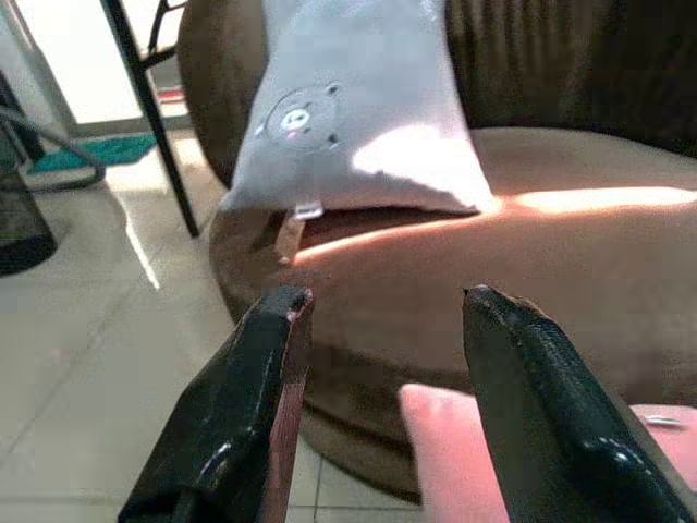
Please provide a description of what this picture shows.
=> A grey pillow rests on a rounded brown seat crossed by a streak of sunlight, with a pink object below and part of a robotic gripper in the foreground.
Which of these is closer to the viewer: the spot at (266, 82) or the pink pillow located at (445, 437)?
=> The pink pillow located at (445, 437).
Depth of the spot at (529, 68) from the viewer (cm)?
=> About 69.5 cm.
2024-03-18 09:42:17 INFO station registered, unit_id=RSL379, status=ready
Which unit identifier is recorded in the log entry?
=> RSL379
What distance separates the spot at (551, 77) from the camera (cm)?
=> About 69.6 cm.
What's the distance from my viewpoint to the spot at (221, 259) (cm)?
=> About 53.2 cm.
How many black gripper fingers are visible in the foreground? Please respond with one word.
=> Two
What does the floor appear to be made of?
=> Glossy, light-coloured tiles
